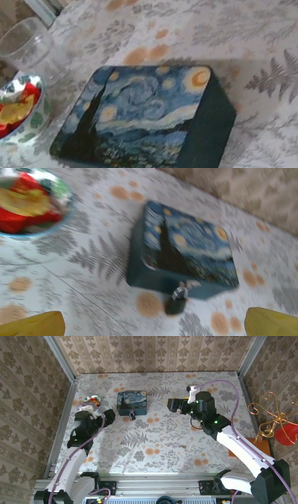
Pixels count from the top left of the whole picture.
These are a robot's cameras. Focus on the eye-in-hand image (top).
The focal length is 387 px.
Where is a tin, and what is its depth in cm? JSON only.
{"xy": [147, 120], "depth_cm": 39.2}
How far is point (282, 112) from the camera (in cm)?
42.0
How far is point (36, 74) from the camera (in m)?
0.609
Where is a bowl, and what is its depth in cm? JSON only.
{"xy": [11, 111], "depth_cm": 56.4}
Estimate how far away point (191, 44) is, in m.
0.555
